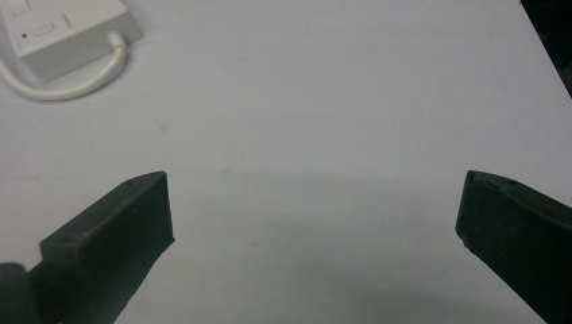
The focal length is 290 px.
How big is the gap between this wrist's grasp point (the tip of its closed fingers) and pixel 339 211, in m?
0.050

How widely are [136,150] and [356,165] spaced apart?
14.1 cm

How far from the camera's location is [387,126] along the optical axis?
0.604 feet

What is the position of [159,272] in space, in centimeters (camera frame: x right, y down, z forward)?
(-6.2, 5.4, 14.5)

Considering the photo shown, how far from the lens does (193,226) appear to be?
0.517 feet

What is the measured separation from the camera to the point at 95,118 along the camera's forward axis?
0.212 m

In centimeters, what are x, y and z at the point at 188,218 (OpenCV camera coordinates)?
(-5.3, 3.0, 16.1)

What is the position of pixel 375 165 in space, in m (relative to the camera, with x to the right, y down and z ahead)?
(0.052, 0.002, 0.169)

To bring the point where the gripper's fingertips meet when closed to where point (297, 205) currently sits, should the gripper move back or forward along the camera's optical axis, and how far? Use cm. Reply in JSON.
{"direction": "forward", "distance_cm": 4.6}

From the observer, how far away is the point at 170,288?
140 millimetres

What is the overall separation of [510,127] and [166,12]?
0.309 metres

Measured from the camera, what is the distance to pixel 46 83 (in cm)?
23.2

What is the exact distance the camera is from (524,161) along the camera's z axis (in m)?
0.162

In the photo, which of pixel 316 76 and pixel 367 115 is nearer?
pixel 367 115

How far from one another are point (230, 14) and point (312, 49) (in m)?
0.099

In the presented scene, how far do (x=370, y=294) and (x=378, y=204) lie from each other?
0.150ft

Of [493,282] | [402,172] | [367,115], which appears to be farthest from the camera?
[367,115]

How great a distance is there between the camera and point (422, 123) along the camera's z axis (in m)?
0.183

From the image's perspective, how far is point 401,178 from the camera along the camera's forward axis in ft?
0.532

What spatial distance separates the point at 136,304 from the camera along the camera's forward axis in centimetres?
13.7

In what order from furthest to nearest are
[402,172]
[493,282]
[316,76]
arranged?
[316,76] → [402,172] → [493,282]

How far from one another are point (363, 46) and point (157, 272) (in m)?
0.213

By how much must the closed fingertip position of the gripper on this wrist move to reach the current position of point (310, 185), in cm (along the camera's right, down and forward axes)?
(0.6, 0.5, 5.2)

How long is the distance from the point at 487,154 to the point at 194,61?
219 mm

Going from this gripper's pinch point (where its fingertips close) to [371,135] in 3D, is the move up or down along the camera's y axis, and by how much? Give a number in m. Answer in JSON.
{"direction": "up", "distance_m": 0.025}

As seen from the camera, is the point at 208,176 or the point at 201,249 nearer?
the point at 201,249

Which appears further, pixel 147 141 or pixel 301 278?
pixel 147 141
